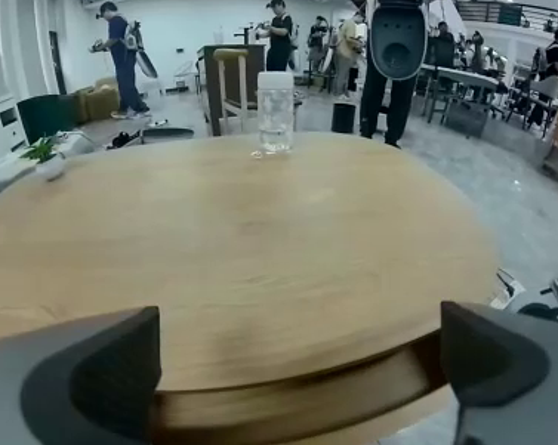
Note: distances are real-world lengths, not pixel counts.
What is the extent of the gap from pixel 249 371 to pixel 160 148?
490 millimetres

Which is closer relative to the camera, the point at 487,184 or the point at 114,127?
the point at 487,184

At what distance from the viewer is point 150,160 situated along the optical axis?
41.5 cm

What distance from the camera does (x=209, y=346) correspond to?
155mm

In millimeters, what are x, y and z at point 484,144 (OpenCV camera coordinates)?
(2575, -946, 1996)

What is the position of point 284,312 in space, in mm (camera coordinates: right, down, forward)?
(4, 73, 175)

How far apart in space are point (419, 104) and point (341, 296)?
13.166 ft

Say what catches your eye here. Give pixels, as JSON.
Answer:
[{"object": "drawer", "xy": [293, 402]}]

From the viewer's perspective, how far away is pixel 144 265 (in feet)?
0.698

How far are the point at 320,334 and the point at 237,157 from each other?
0.345 metres

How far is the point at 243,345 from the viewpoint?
15.6cm

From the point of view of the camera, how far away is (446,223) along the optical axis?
0.246 m

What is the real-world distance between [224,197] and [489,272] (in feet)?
1.117

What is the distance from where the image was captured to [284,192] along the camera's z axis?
312 millimetres

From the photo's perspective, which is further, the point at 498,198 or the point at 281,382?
the point at 498,198

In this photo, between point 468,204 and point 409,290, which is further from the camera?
point 468,204

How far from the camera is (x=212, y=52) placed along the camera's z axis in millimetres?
1327

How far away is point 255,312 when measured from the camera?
0.176 m
